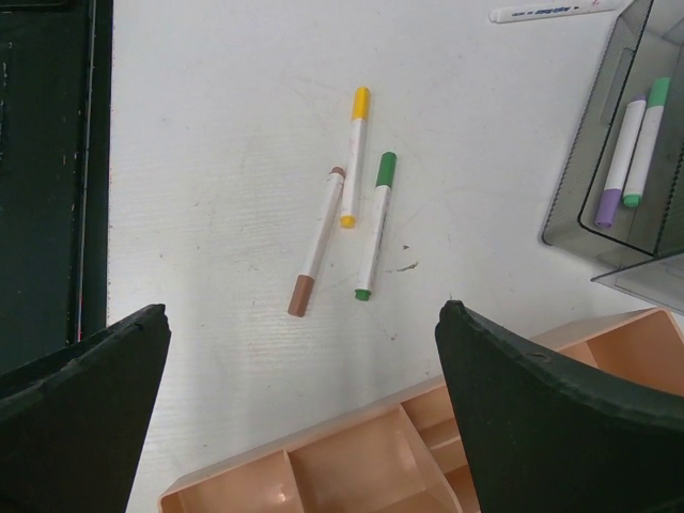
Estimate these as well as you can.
Tell me whether the purple marker at (x=634, y=112) is left or right of the end effector.
(A) right
(B) left
A
How far should I advance the hand so its fingertips are level with the purple marker at (x=634, y=112)?
(A) 410 millimeters
(B) 158 millimeters
(C) 255 millimeters
(D) 659 millimeters
C
